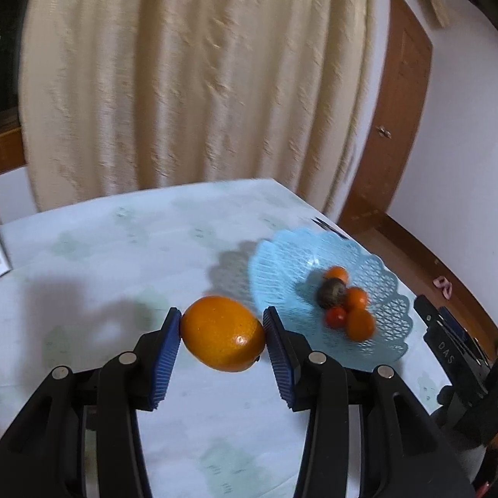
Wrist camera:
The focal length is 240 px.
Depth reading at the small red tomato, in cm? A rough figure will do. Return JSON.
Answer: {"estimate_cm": 24}
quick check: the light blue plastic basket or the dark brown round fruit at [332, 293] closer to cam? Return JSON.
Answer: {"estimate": "dark brown round fruit"}
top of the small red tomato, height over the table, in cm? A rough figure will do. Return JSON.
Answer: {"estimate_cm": 3}
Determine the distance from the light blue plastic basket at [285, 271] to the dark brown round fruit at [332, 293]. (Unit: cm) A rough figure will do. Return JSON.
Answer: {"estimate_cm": 7}
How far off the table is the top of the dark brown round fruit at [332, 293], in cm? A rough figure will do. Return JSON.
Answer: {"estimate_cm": 4}
